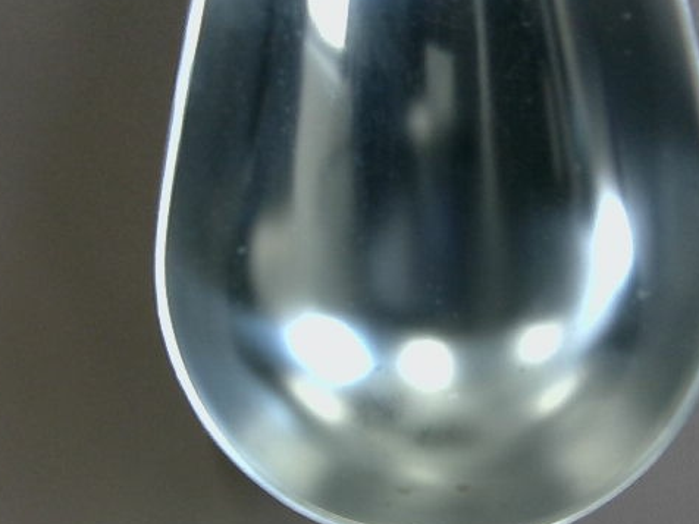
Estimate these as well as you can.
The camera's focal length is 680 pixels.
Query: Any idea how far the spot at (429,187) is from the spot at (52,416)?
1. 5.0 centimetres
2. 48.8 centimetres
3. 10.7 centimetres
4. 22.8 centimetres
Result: 3
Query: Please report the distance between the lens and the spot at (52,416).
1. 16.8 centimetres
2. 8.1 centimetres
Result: 1
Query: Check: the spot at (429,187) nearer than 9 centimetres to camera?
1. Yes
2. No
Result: 2
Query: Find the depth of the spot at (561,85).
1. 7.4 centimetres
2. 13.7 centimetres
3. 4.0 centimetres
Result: 2
